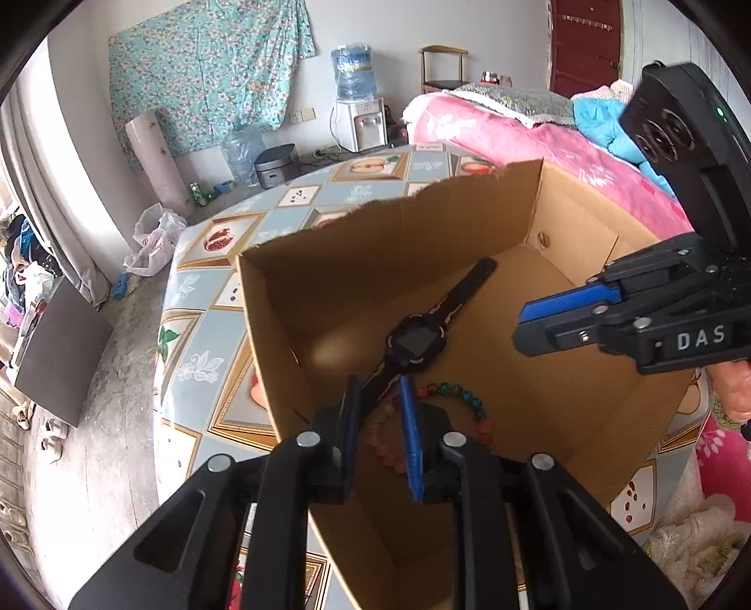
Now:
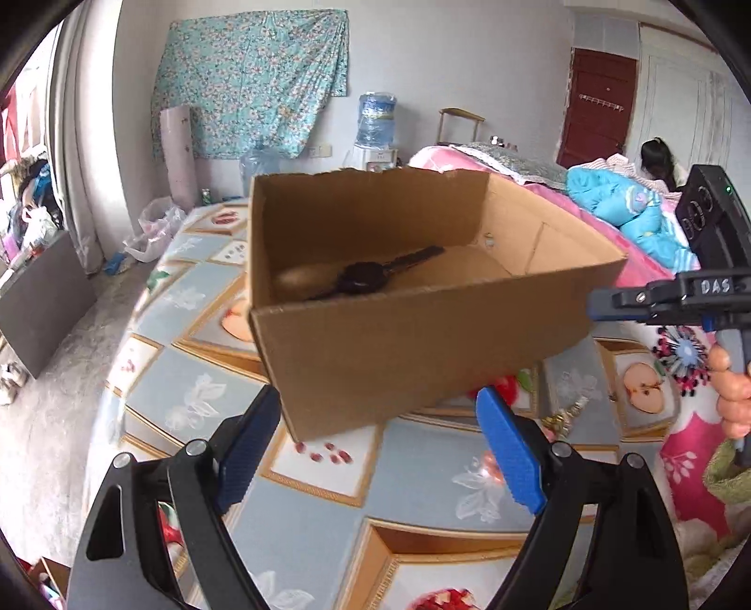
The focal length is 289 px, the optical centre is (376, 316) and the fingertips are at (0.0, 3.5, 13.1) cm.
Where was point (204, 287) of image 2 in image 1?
[218, 348]
